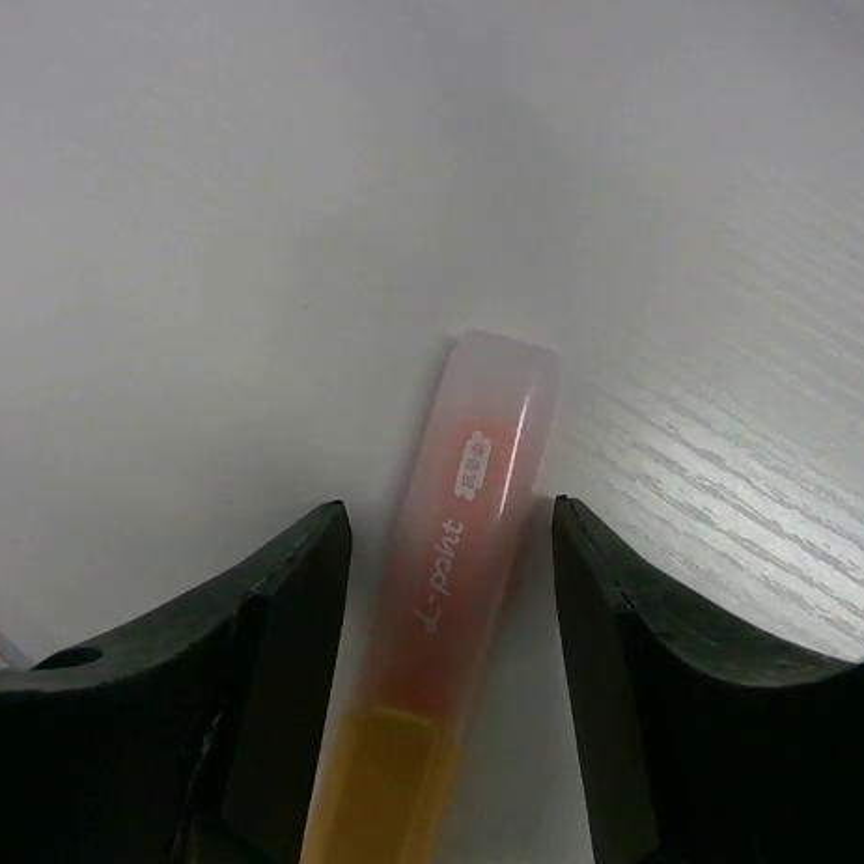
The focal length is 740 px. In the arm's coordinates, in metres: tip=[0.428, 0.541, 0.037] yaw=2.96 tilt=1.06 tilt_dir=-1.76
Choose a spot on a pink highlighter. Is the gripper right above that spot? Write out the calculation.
Pink highlighter: at (379, 807)
Going straight down, the gripper lands at: (450, 516)
Error right in the picture ≈ -0.013 m
Error up in the picture ≈ -0.053 m
Picture right, in the arm's axes = (cos(yaw), sin(yaw)) = (cos(2.96), sin(2.96)) = (-0.984, 0.181)
Picture up, in the arm's axes = (-sin(yaw), cos(yaw)) = (-0.181, -0.984)
Move = error right · picture right + error up · picture up = -0.013 · (-0.984, 0.181) + (-0.053) · (-0.181, -0.984) = (0.022, 0.050) m
Goal = tip + move = (0.428, 0.541) + (0.022, 0.050) = (0.450, 0.591) m
Length of the move = √(0.022² + 0.050²) = 0.055 m
Lined up (within 0.02 m)? 0.055 ≥ 0.02, so no
